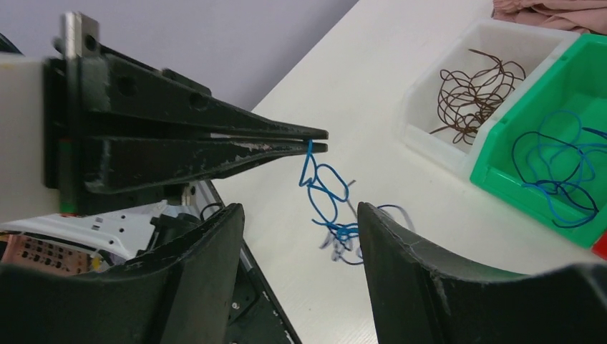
Input: Fingertips: closer than 20 centimetres to the white bin at (532, 46)? Answer yes or no.
Output: No
Input: Give me the depth of the pink cloth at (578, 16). No need to be exact.
Output: Roughly 36 centimetres
Input: Camera view: the green plastic bin at (570, 89) left or right of the gripper?
Output: Right
